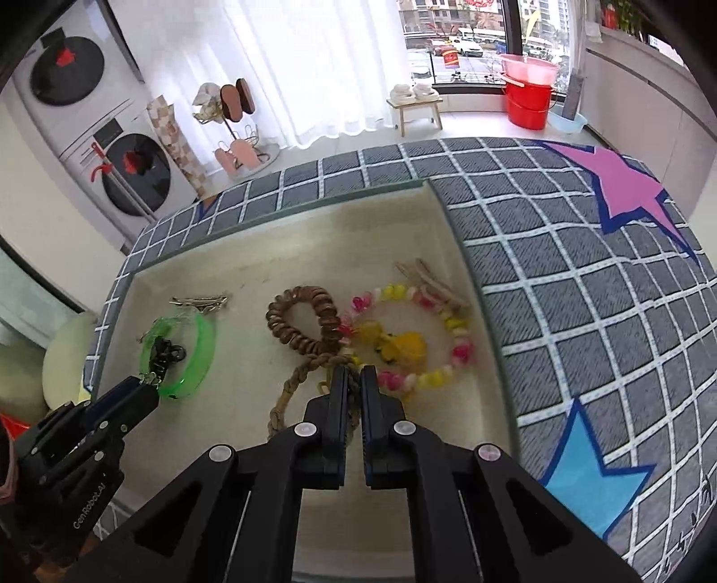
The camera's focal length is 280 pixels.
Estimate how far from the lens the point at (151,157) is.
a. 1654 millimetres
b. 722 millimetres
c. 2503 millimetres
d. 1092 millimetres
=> d.
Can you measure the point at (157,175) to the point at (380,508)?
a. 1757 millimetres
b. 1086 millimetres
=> a.
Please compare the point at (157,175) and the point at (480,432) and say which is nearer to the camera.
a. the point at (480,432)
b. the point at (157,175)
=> a.
